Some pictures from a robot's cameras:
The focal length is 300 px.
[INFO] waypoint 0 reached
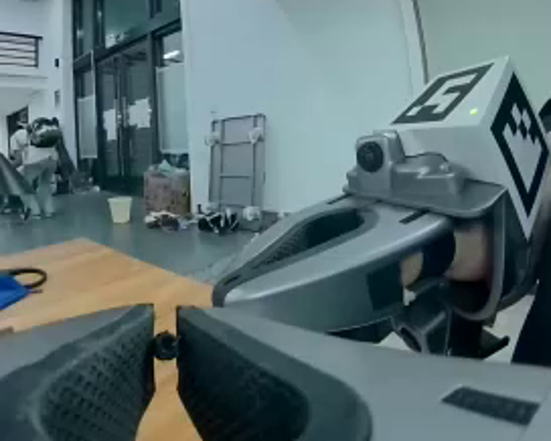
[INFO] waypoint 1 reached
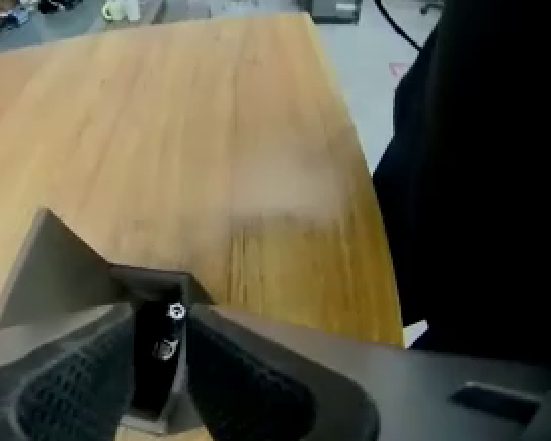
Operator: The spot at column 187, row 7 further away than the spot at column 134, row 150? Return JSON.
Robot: {"value": true}
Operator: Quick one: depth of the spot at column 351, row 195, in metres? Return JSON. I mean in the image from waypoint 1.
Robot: {"value_m": 0.32}
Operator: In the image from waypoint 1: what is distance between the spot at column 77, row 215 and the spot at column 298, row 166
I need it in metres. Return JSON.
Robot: {"value_m": 0.24}
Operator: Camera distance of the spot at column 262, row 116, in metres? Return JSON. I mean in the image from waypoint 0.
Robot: {"value_m": 2.78}
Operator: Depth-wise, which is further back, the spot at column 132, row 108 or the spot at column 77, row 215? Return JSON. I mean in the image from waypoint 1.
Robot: {"value": "spot at column 132, row 108"}
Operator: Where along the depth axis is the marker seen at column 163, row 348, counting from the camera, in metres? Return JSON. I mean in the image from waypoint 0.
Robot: {"value_m": 0.10}
